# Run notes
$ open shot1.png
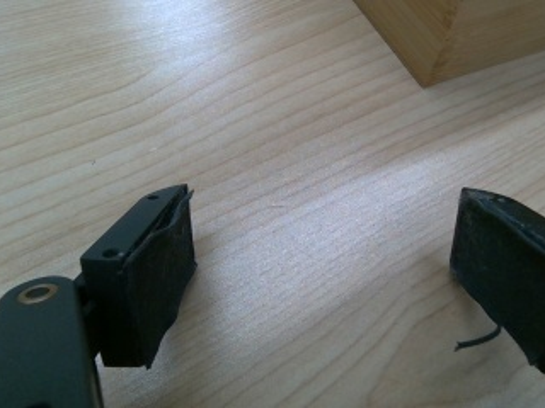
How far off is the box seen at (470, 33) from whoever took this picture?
approx. 0.120 m
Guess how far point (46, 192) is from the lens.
approx. 0.116 m
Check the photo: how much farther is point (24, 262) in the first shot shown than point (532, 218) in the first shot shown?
approx. 0.037 m
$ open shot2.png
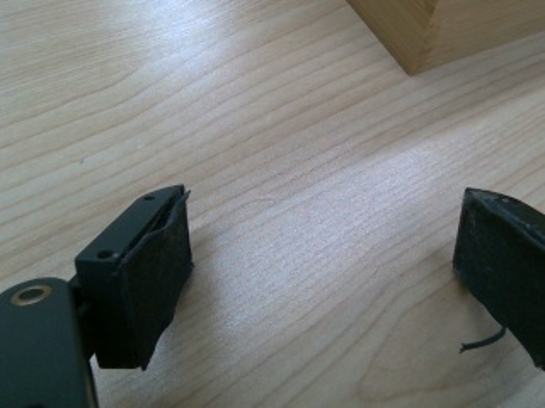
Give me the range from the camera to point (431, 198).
approx. 0.112 m
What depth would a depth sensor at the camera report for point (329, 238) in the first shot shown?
approx. 0.109 m
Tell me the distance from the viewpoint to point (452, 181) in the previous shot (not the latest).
approx. 0.117 m
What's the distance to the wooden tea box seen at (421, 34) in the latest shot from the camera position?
approx. 0.123 m
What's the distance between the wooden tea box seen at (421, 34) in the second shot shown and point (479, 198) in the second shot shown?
approx. 0.073 m
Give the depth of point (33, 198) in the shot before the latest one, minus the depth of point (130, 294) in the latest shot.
0.049 m
